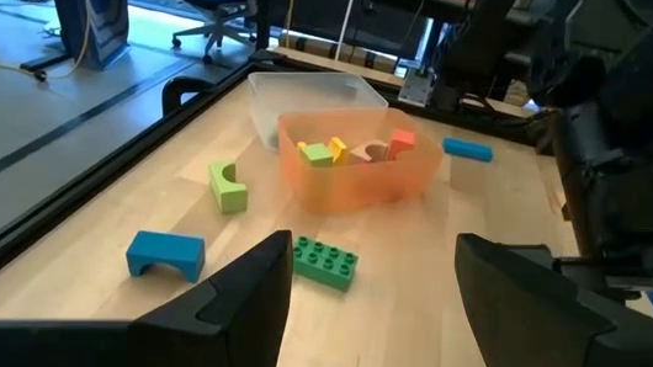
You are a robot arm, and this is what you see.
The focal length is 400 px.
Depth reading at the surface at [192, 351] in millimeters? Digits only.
48
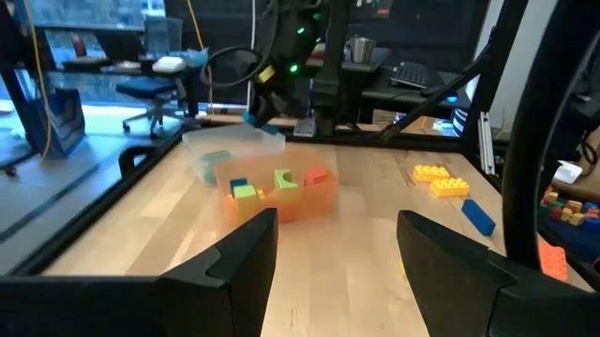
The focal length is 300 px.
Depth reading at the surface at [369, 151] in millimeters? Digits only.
757
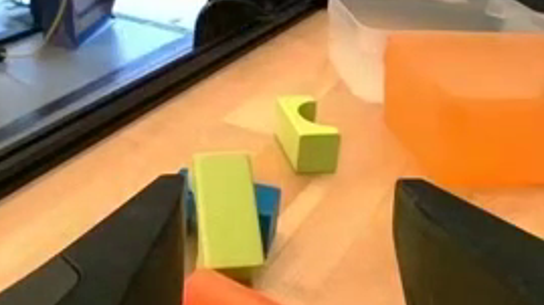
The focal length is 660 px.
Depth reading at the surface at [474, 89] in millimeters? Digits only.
557
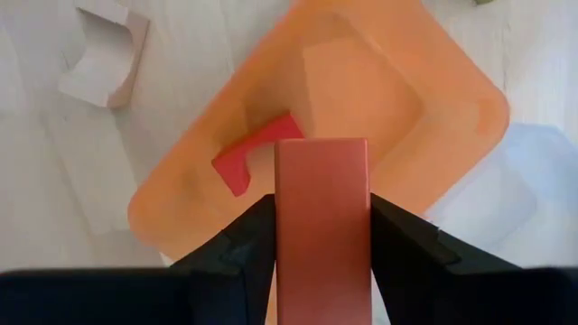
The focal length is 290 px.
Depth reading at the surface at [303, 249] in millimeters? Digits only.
91
